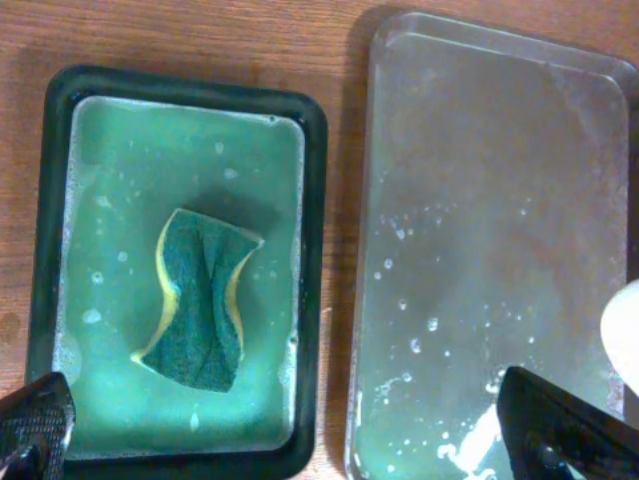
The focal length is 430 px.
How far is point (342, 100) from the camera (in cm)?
36.7
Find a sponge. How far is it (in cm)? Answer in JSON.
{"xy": [200, 300], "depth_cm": 30.5}
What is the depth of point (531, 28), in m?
0.415
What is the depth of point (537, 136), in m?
0.412
